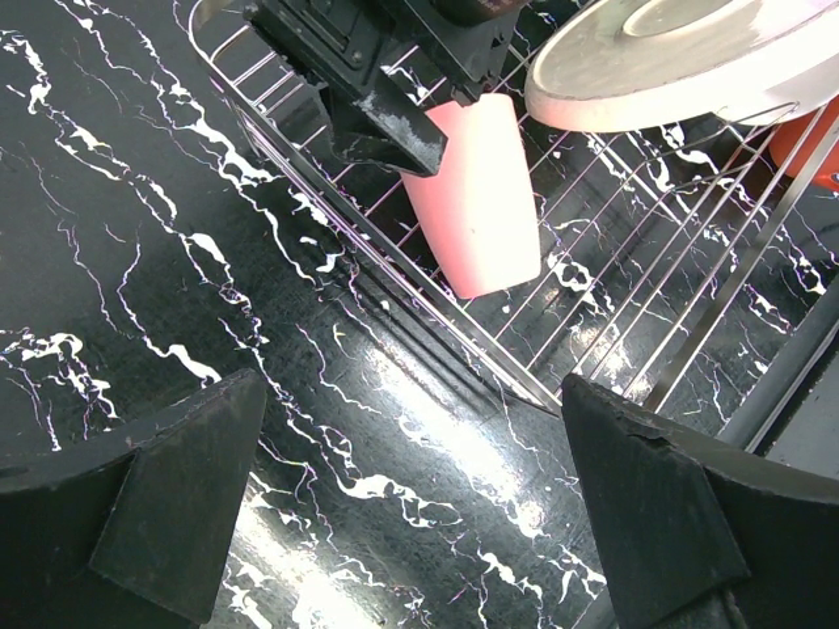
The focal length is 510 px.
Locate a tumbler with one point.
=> (479,197)
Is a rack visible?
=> yes
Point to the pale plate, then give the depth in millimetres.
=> (695,59), 231 millimetres
